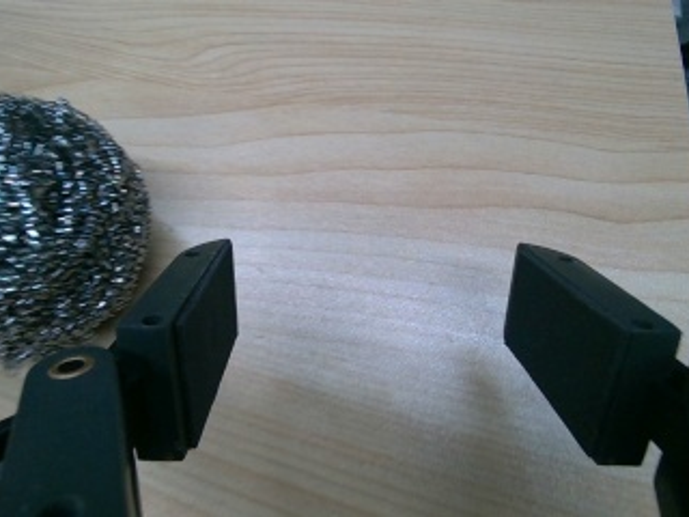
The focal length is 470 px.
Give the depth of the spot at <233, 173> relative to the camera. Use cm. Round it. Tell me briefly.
The distance from the camera to the spot at <233, 173> is 15 centimetres.
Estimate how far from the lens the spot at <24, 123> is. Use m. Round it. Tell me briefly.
The spot at <24, 123> appears at a camera distance of 0.11 metres.
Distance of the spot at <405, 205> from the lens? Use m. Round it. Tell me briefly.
The estimated depth of the spot at <405, 205> from the camera is 0.15 metres.
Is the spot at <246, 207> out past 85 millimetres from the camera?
yes
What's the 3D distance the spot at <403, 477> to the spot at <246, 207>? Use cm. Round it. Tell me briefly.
The estimated distance from the spot at <246, 207> to the spot at <403, 477> is 9 centimetres.
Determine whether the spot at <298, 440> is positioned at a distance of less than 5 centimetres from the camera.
no
